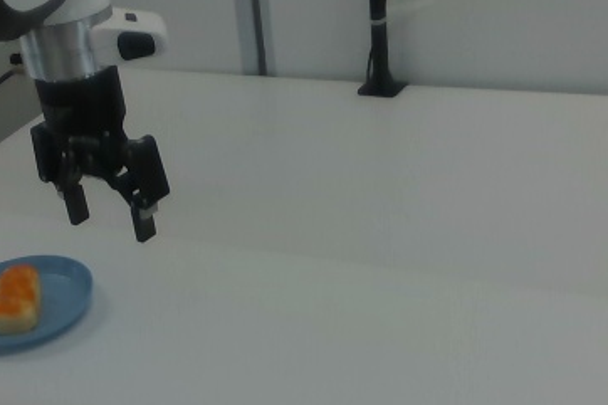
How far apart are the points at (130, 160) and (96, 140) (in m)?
0.04
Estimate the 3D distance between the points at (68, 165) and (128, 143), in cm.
8.1
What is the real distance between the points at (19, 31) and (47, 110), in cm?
11.7
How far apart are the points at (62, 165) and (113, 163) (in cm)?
6.3
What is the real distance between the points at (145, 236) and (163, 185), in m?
0.06
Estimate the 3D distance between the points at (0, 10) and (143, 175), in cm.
20.3
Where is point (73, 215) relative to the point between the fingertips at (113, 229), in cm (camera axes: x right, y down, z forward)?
-4.2, -1.4, 1.4
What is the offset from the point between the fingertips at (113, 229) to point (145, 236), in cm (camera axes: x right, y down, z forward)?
3.4, 0.9, -3.8
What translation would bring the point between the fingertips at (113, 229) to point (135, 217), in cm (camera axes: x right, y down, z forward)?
2.6, -0.8, -4.9
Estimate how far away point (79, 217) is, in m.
1.02
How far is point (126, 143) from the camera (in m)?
0.91
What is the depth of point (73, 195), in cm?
100.7
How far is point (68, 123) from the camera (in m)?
0.90
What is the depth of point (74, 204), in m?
1.01
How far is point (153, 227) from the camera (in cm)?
96.2
